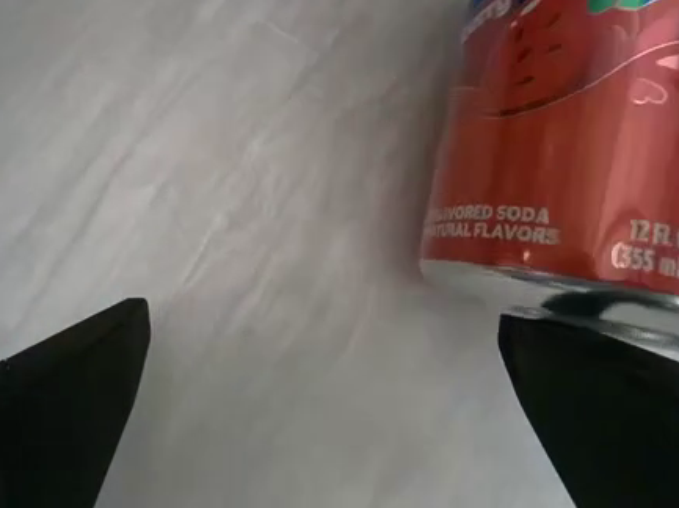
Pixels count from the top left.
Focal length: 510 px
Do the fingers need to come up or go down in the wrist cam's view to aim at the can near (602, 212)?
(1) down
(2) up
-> (2) up
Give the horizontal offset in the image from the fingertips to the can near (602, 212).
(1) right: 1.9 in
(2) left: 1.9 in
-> (1) right: 1.9 in
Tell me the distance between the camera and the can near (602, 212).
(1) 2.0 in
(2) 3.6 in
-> (2) 3.6 in
